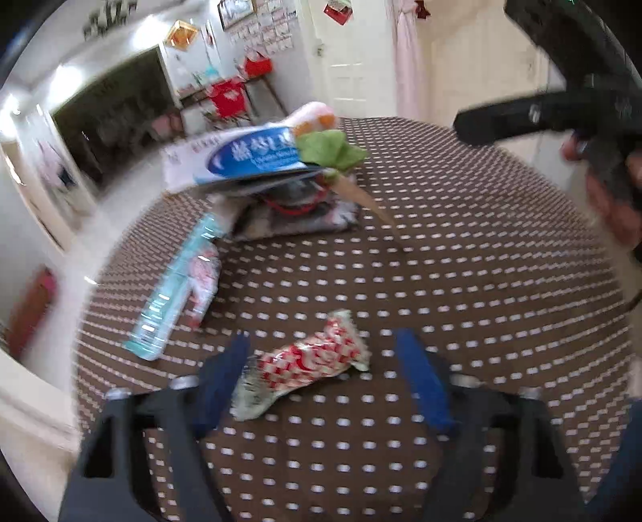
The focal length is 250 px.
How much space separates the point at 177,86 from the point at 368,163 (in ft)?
15.067

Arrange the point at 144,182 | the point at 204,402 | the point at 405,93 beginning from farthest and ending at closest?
the point at 144,182
the point at 405,93
the point at 204,402

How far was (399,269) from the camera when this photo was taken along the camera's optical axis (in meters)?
0.150

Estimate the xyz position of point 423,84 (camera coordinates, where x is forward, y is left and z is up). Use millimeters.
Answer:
(1301, -719, 1321)

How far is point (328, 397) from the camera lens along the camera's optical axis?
0.350ft

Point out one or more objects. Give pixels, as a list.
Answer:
- red-checked wrapper (305, 368)

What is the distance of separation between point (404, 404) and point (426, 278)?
0.250 ft

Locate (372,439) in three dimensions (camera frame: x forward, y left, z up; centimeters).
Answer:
(9.0, -2.2, -7.6)

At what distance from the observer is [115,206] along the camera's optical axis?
2.381m

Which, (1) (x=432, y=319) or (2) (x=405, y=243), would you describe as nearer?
(1) (x=432, y=319)

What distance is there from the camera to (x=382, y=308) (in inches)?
5.29

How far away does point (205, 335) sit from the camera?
142 millimetres

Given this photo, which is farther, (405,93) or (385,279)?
(405,93)

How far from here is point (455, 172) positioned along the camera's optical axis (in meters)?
0.214

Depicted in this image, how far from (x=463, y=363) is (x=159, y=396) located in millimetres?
133

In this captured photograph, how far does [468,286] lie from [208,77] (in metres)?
4.762

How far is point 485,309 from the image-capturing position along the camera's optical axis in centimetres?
12.0

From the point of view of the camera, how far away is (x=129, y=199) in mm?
2361
